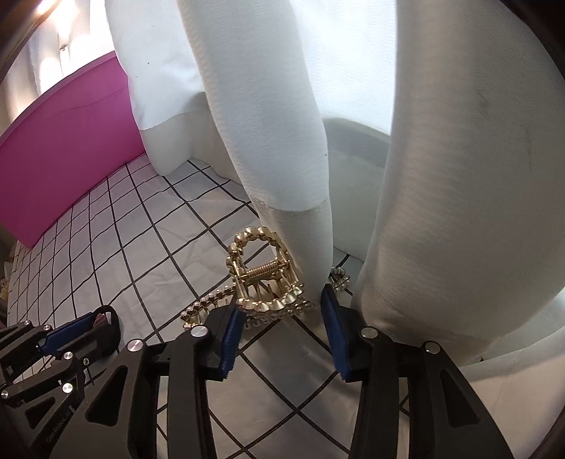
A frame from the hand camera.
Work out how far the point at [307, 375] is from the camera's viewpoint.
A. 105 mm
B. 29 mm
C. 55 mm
A. 105 mm
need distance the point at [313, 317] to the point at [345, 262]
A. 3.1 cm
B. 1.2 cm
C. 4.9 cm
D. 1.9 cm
C. 4.9 cm
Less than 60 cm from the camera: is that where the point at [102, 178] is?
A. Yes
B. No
A. Yes
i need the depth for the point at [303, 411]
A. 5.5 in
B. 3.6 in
B. 3.6 in
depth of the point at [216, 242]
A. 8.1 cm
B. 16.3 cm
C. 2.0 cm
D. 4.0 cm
B. 16.3 cm
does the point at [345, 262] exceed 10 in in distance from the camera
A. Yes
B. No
B. No
